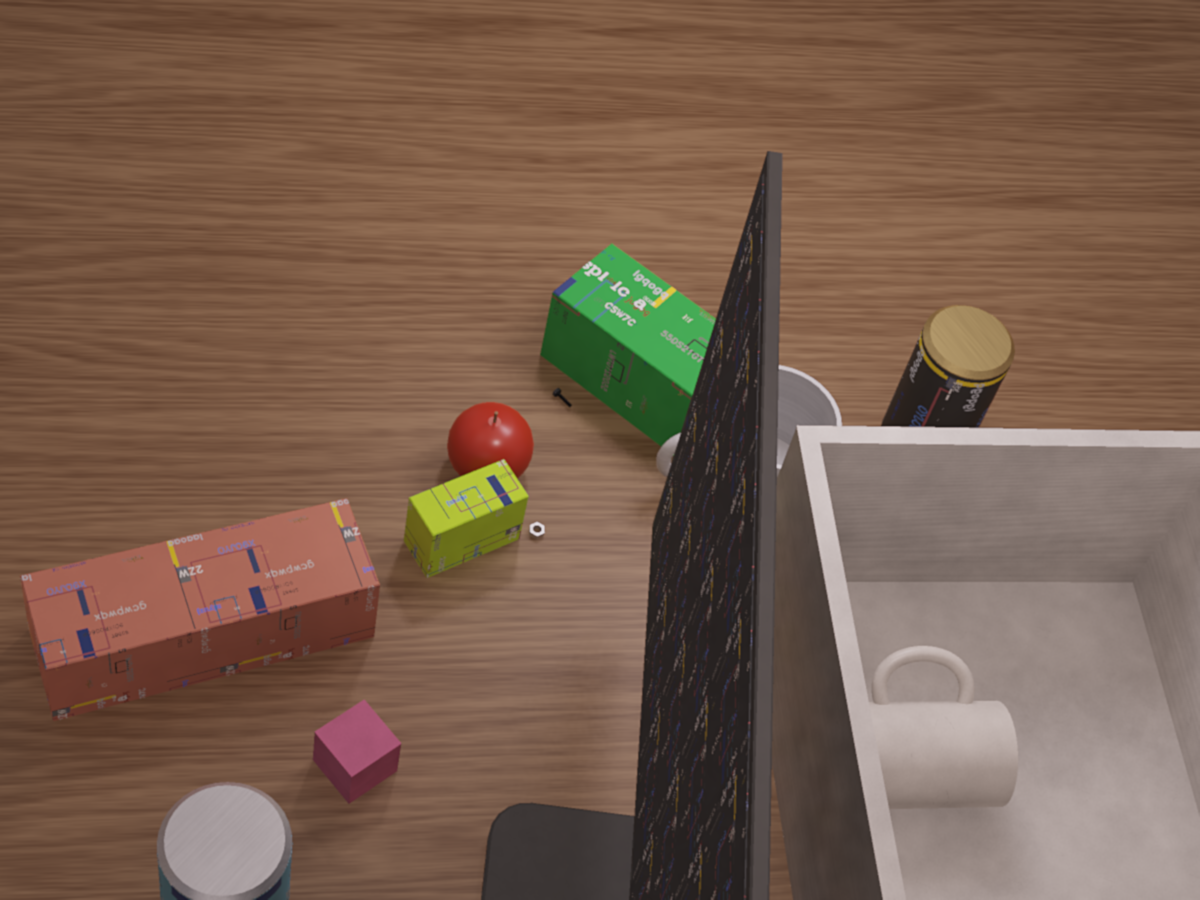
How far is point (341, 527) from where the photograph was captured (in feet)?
4.215

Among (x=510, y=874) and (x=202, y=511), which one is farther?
(x=202, y=511)

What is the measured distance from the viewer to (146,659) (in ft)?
4.035

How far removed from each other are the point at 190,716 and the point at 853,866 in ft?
1.416

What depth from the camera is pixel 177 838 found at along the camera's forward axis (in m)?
1.100

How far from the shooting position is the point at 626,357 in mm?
1407

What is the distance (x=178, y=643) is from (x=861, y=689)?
41.9cm

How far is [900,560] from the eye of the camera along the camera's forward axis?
1.379m

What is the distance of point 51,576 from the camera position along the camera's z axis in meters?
1.232

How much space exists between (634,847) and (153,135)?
2.354 feet

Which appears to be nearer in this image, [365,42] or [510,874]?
[510,874]

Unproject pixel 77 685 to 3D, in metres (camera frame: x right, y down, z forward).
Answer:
(-0.321, 0.145, 1.224)

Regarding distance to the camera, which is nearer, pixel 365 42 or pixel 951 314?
pixel 951 314

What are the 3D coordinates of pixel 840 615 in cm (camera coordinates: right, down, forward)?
(14.2, 9.8, 117.9)

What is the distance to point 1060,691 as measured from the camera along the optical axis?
1370 millimetres

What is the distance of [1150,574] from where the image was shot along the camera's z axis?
1.405 meters

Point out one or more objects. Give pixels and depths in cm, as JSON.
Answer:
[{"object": "cube", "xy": [356, 751], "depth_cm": 122.6}, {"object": "box", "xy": [200, 607], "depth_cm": 123.5}]

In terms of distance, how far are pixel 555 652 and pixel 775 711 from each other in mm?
152
